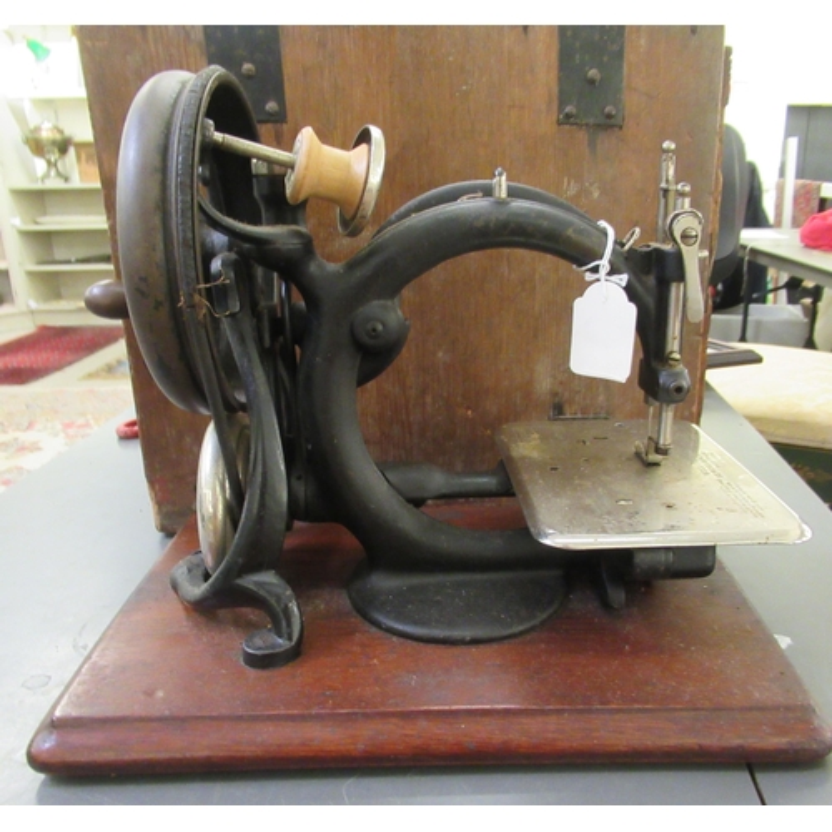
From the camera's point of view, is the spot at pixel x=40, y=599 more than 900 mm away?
no

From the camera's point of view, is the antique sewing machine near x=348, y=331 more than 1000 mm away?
no

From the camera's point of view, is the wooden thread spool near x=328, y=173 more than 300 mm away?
yes

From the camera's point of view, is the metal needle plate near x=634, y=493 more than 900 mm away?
no

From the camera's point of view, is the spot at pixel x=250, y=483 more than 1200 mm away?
no

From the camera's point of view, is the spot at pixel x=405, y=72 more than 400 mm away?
yes

